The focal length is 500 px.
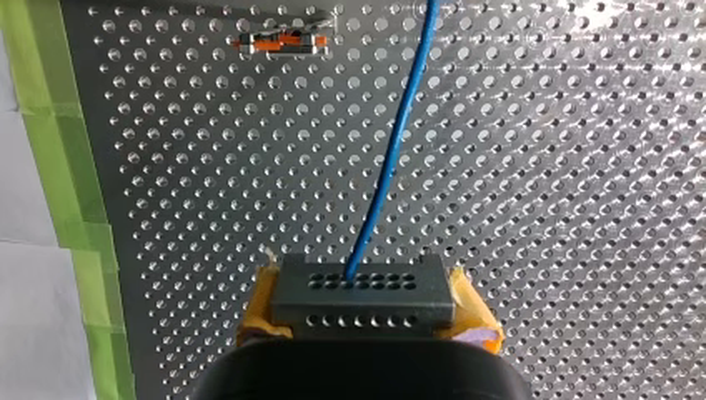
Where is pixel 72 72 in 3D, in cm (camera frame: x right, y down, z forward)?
(-21.6, -10.8, 38.5)

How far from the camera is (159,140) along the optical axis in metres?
0.403

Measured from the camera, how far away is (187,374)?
0.496 m

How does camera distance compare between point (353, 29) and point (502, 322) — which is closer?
point (353, 29)

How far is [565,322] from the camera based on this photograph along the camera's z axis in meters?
0.448

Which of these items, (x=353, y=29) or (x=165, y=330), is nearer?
(x=353, y=29)

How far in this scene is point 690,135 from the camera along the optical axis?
377 mm

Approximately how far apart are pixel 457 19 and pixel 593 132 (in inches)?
5.36

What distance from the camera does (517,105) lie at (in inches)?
14.86

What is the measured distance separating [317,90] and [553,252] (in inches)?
9.29

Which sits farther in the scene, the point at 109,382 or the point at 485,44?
the point at 109,382

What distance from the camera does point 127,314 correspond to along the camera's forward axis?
47.1 cm

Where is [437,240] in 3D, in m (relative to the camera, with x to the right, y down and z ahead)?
(0.070, 0.023, 0.426)

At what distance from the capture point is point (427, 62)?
367 mm

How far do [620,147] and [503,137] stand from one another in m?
0.088

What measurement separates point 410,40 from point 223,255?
0.778ft

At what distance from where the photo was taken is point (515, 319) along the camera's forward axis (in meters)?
0.449
